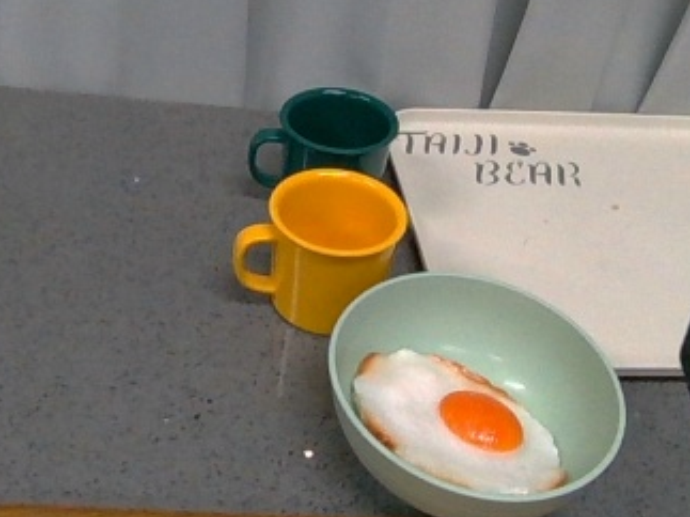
fingertip-to-pale green bowl near x=479, y=323 distance (millimetres): 366
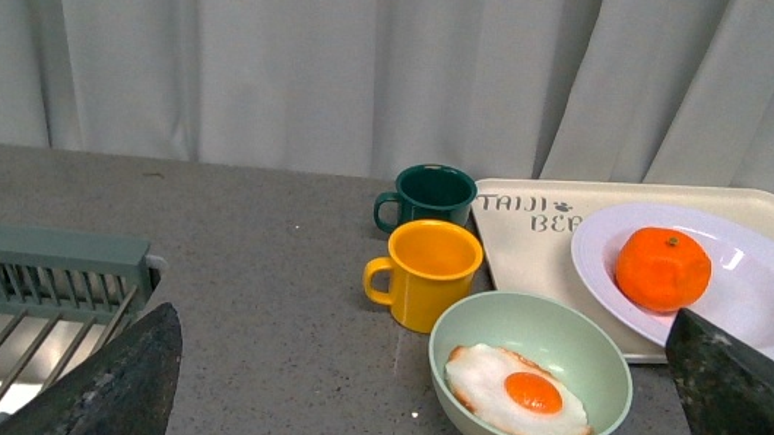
fingertip-to-pale green bowl near x=533, y=326 distance (millimetres): 367
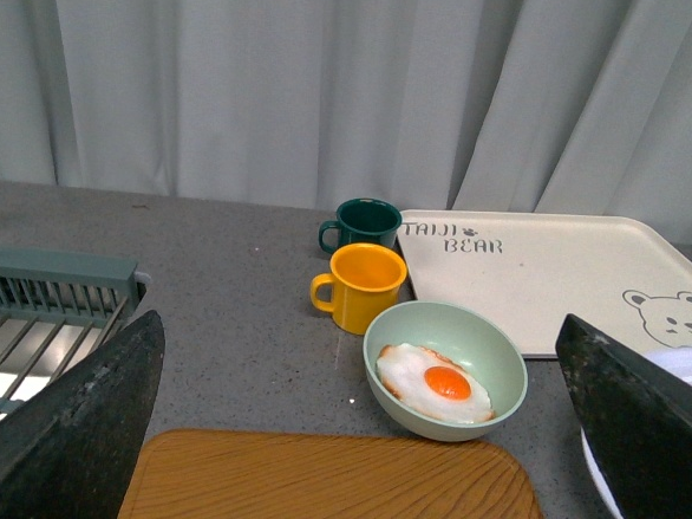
fingertip-to-pale green bowl near x=446, y=329 distance (millimetres): 367
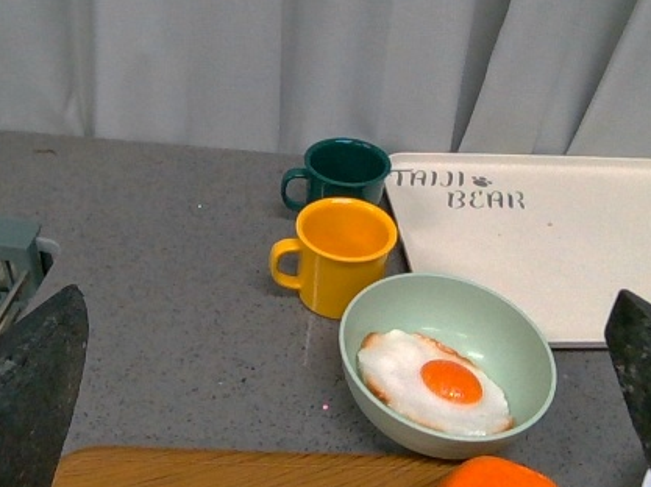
fingertip-to-pale green bowl near x=450, y=309 distance (millimetres): 363
